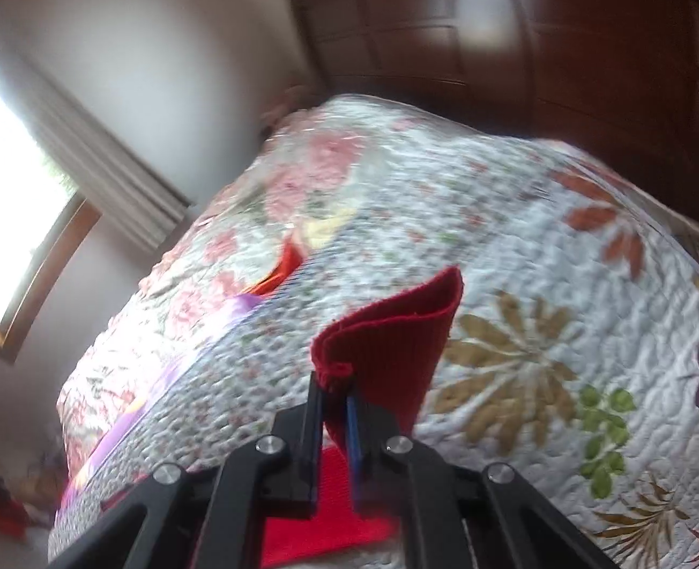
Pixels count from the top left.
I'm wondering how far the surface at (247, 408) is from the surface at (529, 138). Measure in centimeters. 76.3 centimeters
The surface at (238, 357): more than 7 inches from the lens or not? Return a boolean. true
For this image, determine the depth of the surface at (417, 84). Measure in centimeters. 80.3 centimeters
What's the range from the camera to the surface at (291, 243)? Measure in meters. 0.695 meters
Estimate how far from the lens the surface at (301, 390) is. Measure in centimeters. 35.4 centimeters
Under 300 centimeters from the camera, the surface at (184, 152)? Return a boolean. true
